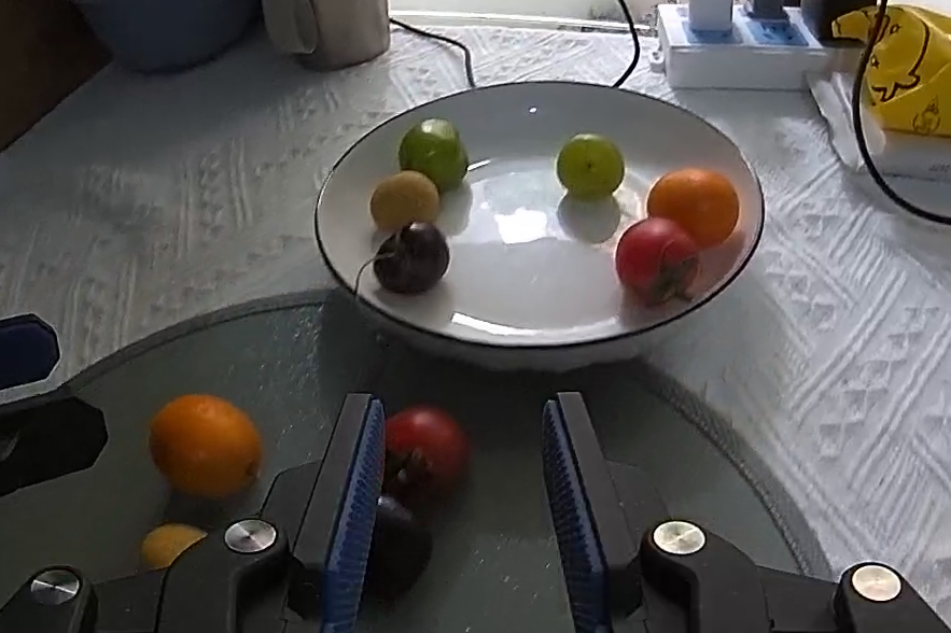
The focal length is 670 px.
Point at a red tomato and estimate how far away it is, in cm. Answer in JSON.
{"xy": [657, 262], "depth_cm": 21.7}
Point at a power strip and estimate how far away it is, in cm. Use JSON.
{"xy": [741, 41], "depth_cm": 34.8}
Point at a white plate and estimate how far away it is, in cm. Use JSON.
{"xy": [709, 289], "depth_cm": 21.4}
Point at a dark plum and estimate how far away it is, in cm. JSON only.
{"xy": [396, 547], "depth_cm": 16.2}
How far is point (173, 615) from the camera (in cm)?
6.2
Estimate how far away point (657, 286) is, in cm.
21.7
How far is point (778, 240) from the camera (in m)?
0.26
